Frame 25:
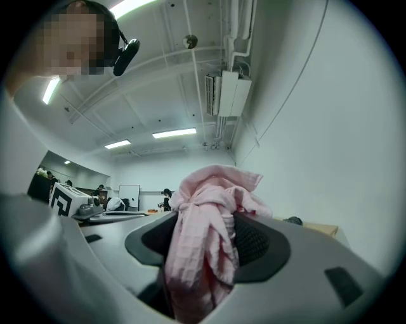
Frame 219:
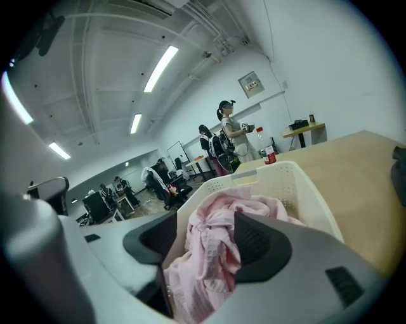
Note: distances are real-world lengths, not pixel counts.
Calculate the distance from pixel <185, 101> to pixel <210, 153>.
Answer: Approximately 2.27 m.
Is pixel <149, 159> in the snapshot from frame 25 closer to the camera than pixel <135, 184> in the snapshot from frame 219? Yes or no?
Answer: Yes.
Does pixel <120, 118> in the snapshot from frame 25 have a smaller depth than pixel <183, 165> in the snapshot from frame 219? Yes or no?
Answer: Yes.
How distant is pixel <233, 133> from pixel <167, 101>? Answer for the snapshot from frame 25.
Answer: Approximately 2.17 m.
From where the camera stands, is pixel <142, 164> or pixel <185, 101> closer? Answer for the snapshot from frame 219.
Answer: Pixel <185, 101>.
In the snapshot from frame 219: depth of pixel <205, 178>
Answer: Approximately 3.25 m.
